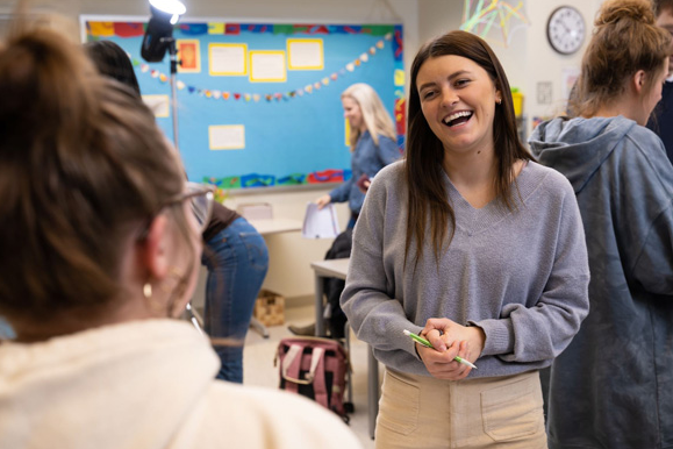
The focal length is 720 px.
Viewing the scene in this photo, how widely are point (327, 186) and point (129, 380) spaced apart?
519cm

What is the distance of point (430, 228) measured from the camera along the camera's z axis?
58.3 inches

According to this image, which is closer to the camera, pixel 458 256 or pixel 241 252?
pixel 458 256

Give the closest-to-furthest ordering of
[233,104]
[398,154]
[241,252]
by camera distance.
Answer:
[241,252] < [398,154] < [233,104]

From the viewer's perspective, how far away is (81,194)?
1.96 ft

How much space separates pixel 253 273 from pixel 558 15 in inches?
139

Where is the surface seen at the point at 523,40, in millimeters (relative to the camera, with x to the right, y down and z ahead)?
(1240, -1221, 4788)

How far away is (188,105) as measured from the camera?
5.16m

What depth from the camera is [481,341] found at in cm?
140

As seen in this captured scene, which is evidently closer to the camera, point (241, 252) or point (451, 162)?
point (451, 162)

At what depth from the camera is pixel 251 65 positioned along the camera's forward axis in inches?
213

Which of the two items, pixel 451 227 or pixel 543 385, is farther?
pixel 543 385

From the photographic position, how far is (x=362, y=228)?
1570mm

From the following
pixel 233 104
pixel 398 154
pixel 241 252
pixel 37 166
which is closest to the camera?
pixel 37 166

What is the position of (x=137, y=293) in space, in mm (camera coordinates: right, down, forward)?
(-185, 64, 671)

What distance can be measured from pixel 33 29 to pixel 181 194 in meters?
0.19

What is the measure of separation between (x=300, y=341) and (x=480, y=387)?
200 cm

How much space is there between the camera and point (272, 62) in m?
5.44

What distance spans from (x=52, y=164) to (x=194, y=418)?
245mm

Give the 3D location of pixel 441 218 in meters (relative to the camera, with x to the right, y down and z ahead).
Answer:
(0.21, -0.01, 1.48)

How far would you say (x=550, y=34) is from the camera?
4.82 meters

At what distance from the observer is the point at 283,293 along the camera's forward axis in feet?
18.9

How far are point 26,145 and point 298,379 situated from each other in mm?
2803
